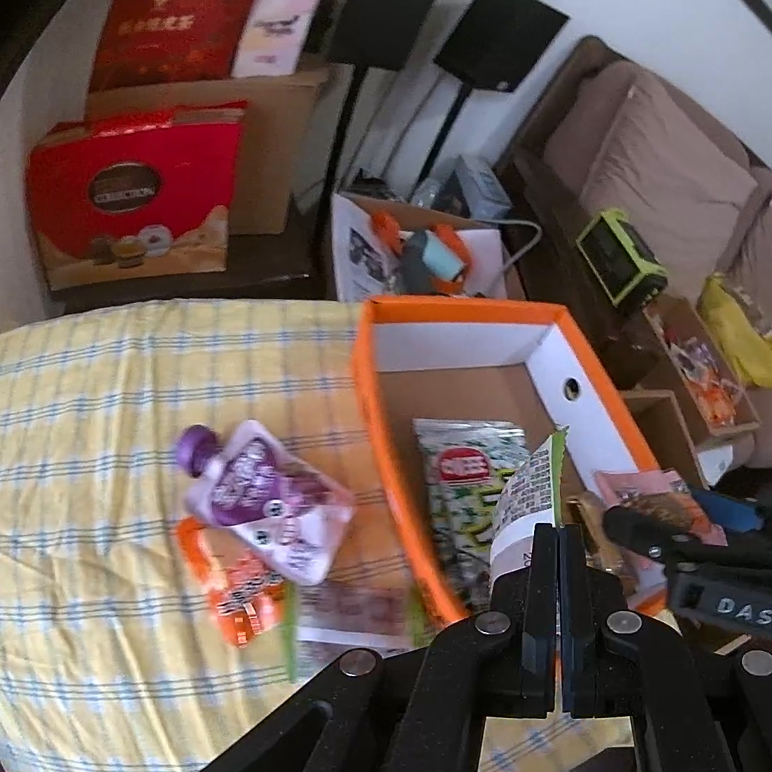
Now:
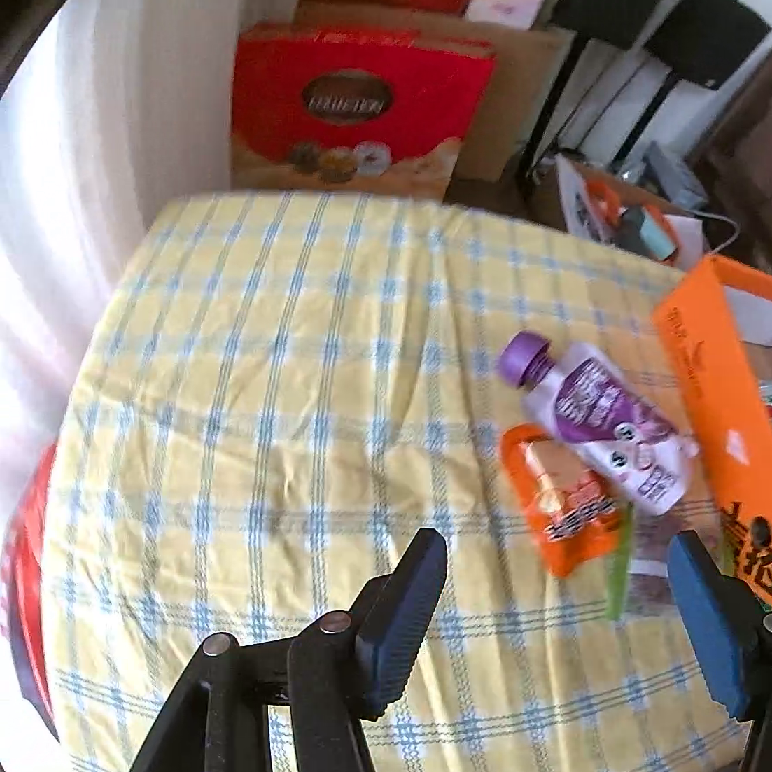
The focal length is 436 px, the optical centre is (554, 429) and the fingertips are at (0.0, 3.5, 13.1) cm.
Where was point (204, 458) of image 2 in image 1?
[14, 569]
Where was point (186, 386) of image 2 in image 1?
out of view
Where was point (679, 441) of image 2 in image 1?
[327, 510]
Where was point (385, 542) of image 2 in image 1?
[88, 626]
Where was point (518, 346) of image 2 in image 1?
[187, 441]
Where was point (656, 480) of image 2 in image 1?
[301, 553]
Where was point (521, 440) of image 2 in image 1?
[194, 528]
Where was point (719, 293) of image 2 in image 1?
[368, 344]
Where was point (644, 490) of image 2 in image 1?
[293, 563]
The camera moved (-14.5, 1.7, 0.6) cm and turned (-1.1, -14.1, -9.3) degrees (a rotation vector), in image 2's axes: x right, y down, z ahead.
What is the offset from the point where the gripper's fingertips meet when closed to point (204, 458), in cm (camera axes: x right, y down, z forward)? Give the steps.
Match in image 1: (14, 569)
Lens distortion: too large to triangulate
Estimated depth ≈ 15.5 cm
Right of the camera ≈ -16.5 cm
Down from the camera ≈ 1.4 cm
Offset = (right, down, depth) - fingertips = (-16.5, 1.4, 15.5) - (0.0, 3.5, 13.1) = (-16.5, -2.1, 2.4) cm
If I closed now, would that point be between the fingertips? no
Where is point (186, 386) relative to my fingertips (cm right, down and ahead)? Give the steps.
Match in image 1: out of view, so can't triangulate
Estimated depth ≈ 16.3 cm
Right of the camera ≈ -18.9 cm
Down from the camera ≈ -2.2 cm
Offset = (right, down, depth) - fingertips = (-18.9, -2.2, 16.3) - (0.0, 3.5, 13.1) = (-18.9, -5.7, 3.2) cm
If I closed now, would that point be between the fingertips? no
